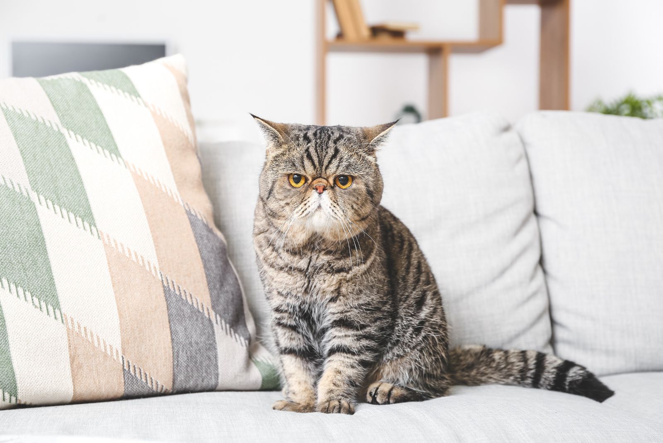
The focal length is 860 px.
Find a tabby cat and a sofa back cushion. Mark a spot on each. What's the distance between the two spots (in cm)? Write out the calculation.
Tabby cat: pixel (362, 285), depth ~ 97.8 cm
Sofa back cushion: pixel (439, 212), depth ~ 115.3 cm
Gap in the image plane ~ 13.8 cm
Depth gap = 115.3 - 97.8 = 17.5 cm
Distance = sqrt(gap in the image plane**2 + depth gap**2) = sqrt(13.8**2 + 17.5**2) = 22.3 cm
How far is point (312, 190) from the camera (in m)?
0.961
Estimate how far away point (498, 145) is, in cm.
120.3
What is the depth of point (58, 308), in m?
0.907
